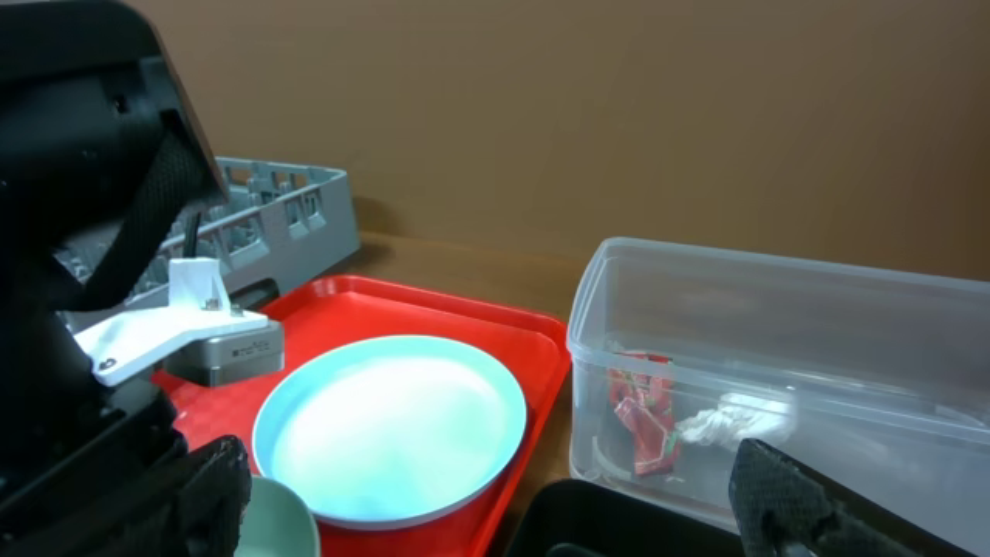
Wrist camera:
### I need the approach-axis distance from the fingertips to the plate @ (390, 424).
~0.212 meters

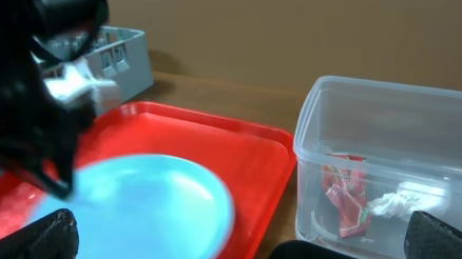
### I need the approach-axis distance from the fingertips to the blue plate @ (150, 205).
~0.207 meters

